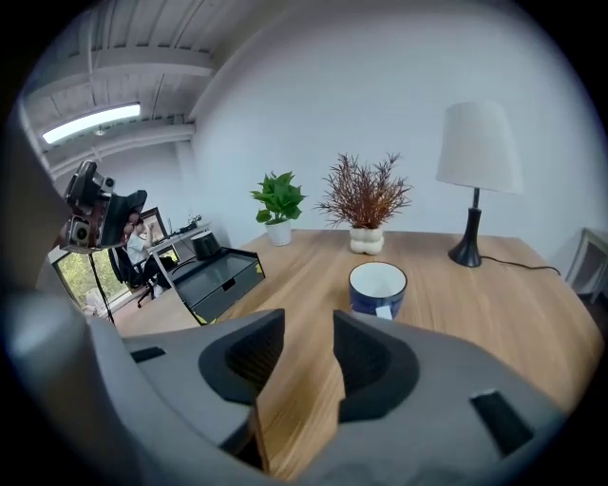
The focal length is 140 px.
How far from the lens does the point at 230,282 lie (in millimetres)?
294

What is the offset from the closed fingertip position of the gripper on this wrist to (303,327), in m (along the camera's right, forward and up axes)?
(0.006, 0.112, -0.094)

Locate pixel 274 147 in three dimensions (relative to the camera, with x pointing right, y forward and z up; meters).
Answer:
(-0.274, 1.158, 0.857)

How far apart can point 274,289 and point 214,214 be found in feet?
8.504

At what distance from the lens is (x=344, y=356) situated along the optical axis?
0.088 metres

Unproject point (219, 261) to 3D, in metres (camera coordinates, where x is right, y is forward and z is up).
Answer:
(-0.253, 0.392, -0.062)

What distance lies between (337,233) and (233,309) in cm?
46.0

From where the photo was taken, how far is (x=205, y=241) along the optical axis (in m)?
0.379

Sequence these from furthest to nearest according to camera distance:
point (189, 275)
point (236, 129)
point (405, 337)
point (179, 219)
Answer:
point (179, 219) > point (236, 129) > point (189, 275) > point (405, 337)

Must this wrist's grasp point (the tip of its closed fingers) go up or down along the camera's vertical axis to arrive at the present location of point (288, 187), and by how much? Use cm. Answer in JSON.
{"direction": "up", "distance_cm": 26.0}

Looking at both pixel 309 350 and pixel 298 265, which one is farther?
pixel 298 265

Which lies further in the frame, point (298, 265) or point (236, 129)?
point (236, 129)

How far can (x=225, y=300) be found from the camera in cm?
28.3

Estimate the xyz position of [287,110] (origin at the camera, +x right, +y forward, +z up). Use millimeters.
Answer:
(-136, 922, 1067)

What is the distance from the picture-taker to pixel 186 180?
7.579 ft

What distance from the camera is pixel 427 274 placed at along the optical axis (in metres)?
0.253

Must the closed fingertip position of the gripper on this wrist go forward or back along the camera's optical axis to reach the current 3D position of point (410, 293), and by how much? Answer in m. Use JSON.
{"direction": "forward", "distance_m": 0.119}

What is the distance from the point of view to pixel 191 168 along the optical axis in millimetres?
2242

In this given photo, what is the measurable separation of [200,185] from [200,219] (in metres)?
0.722

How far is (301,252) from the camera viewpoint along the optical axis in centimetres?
47.5

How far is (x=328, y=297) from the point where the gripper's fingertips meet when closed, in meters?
0.186

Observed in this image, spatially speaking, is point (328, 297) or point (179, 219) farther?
point (179, 219)

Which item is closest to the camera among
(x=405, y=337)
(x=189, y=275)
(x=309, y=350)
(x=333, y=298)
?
(x=405, y=337)

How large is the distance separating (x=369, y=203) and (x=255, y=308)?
13.84 inches

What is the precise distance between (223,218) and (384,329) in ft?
8.417

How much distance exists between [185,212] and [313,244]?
3377mm

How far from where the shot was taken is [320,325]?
0.715 ft
